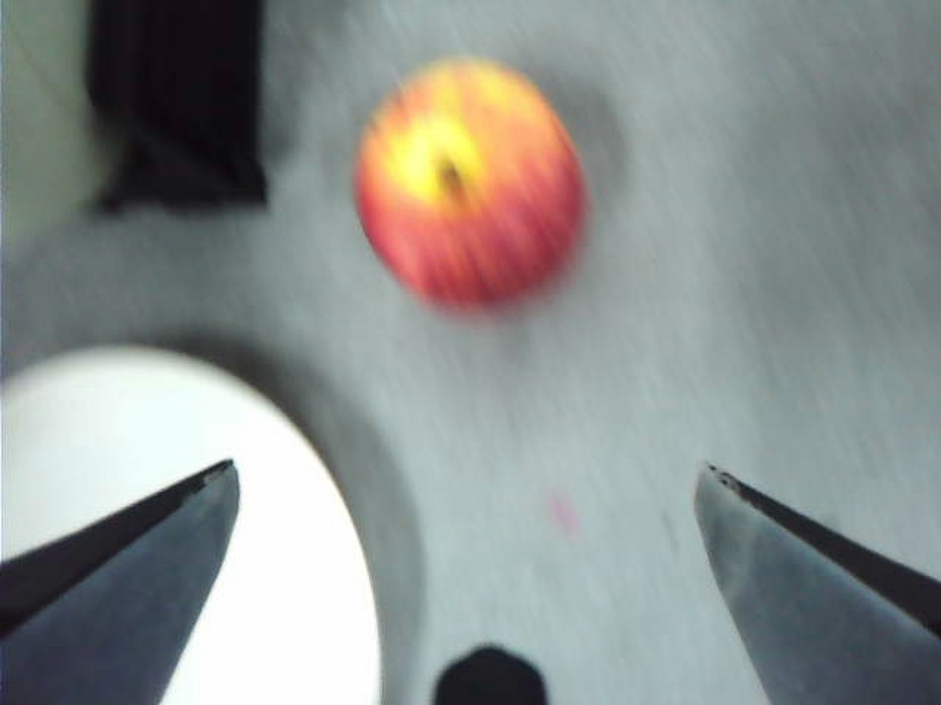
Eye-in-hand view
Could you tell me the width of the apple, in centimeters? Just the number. 6.7
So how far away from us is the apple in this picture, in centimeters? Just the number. 19.4
